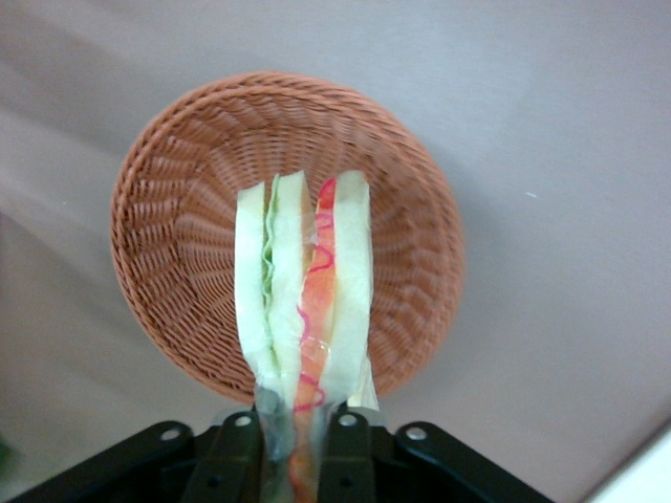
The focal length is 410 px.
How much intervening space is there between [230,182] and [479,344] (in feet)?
0.914

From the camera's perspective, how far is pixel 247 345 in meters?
0.131

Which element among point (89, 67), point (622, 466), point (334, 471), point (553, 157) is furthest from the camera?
point (622, 466)

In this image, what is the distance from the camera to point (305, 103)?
0.947 feet

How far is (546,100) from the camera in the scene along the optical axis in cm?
31.3

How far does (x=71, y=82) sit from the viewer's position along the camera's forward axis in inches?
13.94

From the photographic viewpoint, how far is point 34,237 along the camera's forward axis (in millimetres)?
415

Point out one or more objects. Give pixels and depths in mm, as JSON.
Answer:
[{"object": "sandwich", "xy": [305, 315], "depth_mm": 129}, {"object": "basket", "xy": [179, 232], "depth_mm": 379}]

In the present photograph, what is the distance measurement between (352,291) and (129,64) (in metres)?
0.329

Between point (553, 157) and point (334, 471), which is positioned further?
point (553, 157)

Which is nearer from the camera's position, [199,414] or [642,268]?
[642,268]

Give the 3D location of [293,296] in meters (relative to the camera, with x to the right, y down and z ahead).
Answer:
(-0.015, 0.013, 0.132)

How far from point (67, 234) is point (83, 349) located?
13.8cm

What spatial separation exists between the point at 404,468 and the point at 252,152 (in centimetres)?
29.3

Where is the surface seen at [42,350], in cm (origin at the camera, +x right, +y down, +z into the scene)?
(-34.2, 10.8, 46.6)

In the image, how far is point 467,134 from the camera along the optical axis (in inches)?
12.94

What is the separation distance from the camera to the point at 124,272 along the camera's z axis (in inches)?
13.89

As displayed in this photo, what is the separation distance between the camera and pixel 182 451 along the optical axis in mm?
107
